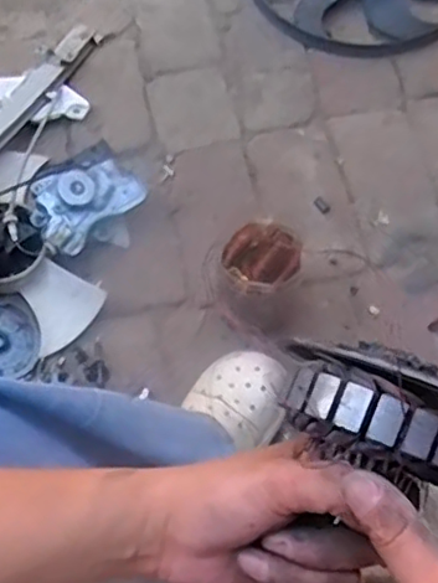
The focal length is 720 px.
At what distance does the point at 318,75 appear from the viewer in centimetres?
106.3

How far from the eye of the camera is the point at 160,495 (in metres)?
0.316

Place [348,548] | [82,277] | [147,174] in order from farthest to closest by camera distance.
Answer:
1. [147,174]
2. [82,277]
3. [348,548]

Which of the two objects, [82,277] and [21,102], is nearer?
[82,277]

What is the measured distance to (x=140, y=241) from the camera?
946 mm

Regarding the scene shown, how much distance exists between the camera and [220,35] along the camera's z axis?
110.9cm

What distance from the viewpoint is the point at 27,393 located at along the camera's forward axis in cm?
46.1

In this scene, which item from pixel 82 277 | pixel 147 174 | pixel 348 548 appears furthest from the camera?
pixel 147 174

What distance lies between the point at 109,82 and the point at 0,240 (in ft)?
1.059

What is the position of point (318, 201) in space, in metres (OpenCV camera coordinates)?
(0.130, -0.116, 0.963)

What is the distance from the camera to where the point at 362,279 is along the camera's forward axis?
0.923 m

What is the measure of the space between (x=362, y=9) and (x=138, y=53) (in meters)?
0.336

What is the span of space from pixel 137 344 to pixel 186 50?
47.3 cm

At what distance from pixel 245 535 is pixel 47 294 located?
0.649 metres

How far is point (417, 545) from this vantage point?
0.838 ft

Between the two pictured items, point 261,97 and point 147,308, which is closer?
point 147,308

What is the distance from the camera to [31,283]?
901 millimetres

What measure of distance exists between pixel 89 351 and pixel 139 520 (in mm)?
583

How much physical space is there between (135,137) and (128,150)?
26mm

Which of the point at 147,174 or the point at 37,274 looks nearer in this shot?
the point at 37,274

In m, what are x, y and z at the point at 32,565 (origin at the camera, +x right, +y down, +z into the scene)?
(-0.083, 0.122, 0.308)

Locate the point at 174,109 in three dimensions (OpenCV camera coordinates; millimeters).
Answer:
(-64, -257, 1057)

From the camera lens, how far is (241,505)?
0.296 metres
